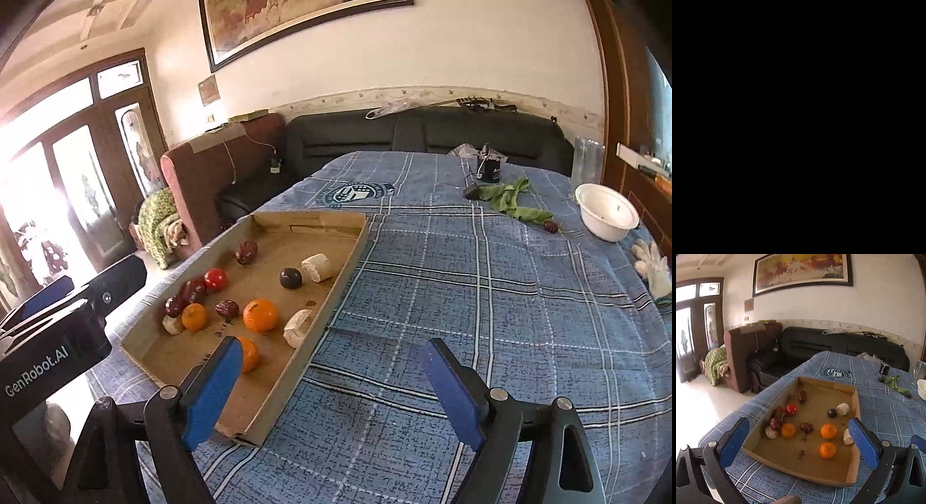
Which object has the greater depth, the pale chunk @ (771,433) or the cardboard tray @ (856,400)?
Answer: cardboard tray
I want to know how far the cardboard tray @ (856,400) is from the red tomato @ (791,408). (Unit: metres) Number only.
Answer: 0.187
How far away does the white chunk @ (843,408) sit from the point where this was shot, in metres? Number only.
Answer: 0.283
